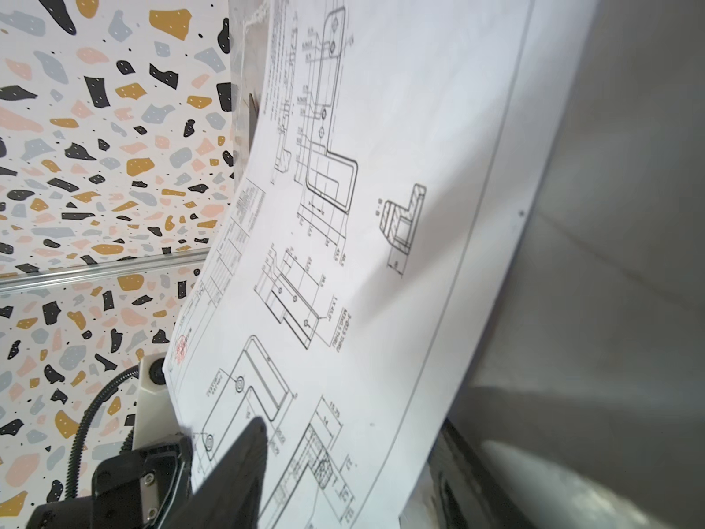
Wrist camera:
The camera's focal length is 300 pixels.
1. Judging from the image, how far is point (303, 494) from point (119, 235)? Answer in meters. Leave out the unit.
0.870
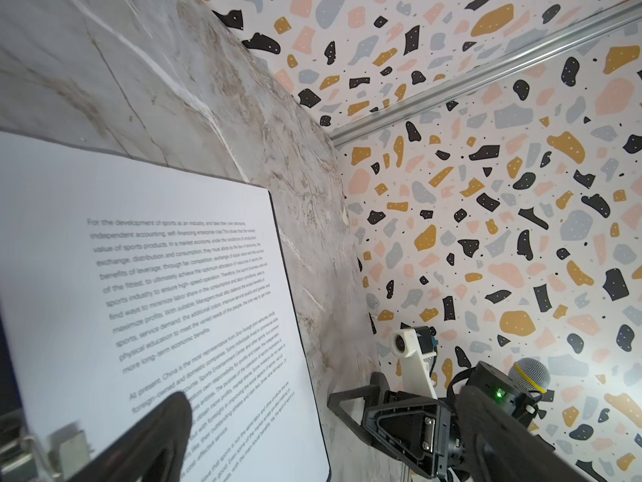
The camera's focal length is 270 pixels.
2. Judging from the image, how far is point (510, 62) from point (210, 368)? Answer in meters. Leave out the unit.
0.713
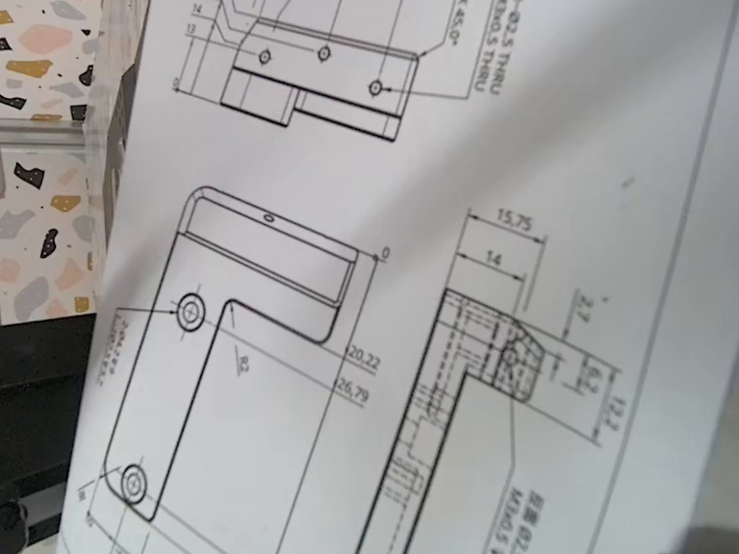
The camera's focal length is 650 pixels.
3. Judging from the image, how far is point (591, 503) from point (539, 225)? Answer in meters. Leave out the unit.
0.043
